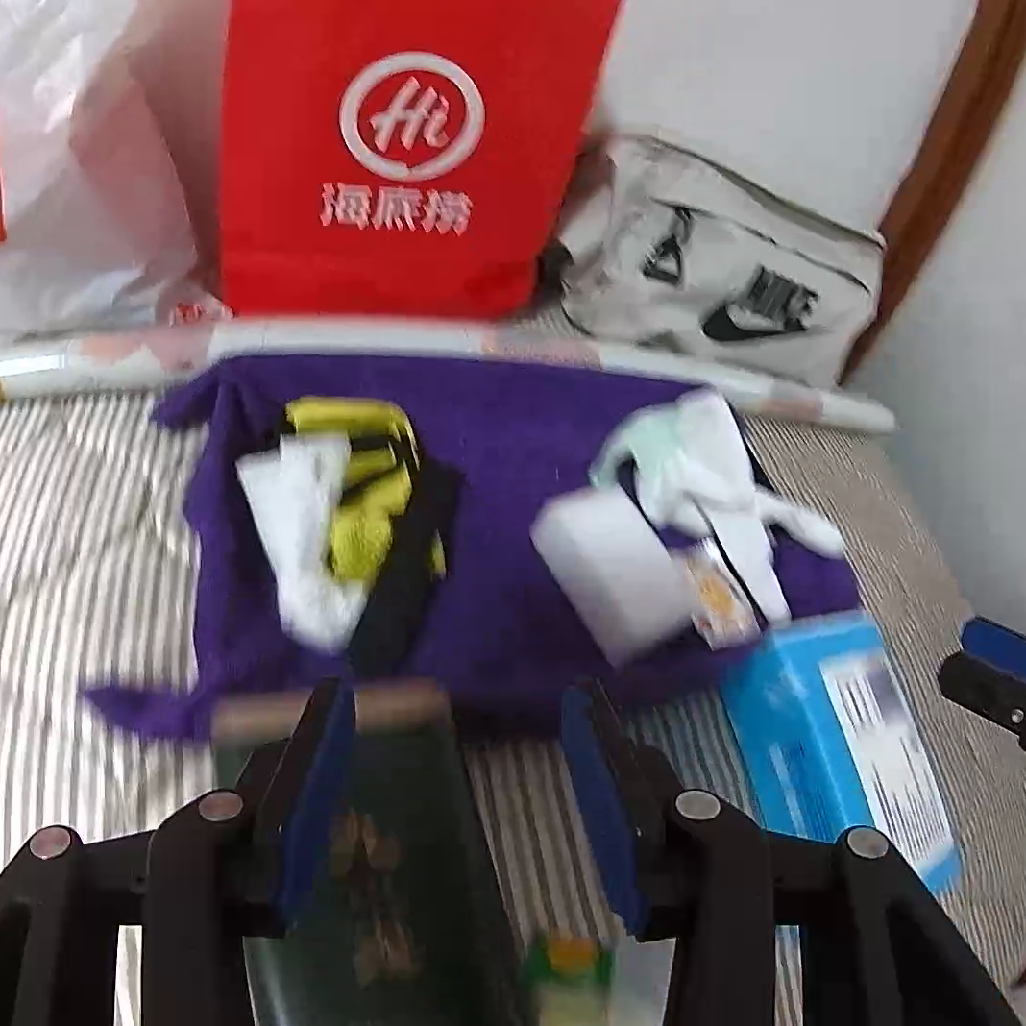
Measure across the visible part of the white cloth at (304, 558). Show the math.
Actual size: about 9.0 cm
Endpoints: (290, 437), (315, 647)
Size in the image = sqrt((315 - 290)^2 + (647 - 437)^2) = 211 px
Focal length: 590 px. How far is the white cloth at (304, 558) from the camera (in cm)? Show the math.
Distance from the camera = focal length * actual size / size in the image = 590 * 9.0 / 211 = 25.2 cm
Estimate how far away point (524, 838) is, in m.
0.222
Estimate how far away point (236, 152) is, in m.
0.278
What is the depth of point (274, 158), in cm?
28.8
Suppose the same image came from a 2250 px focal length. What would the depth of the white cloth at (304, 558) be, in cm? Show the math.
Distance from the camera = focal length * actual size / size in the image = 2250 * 9.0 / 211 = 96.0 cm
